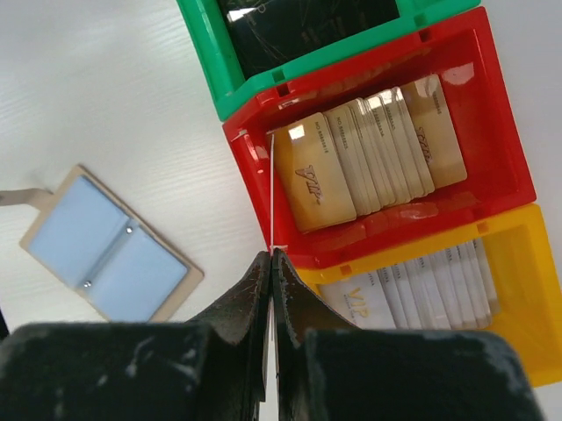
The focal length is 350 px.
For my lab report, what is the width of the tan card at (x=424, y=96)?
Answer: 27 mm
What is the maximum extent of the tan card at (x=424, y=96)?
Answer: 85 mm
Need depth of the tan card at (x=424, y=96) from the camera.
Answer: 262 mm
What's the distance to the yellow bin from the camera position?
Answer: 224 mm
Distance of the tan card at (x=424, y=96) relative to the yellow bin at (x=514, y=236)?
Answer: 120 mm
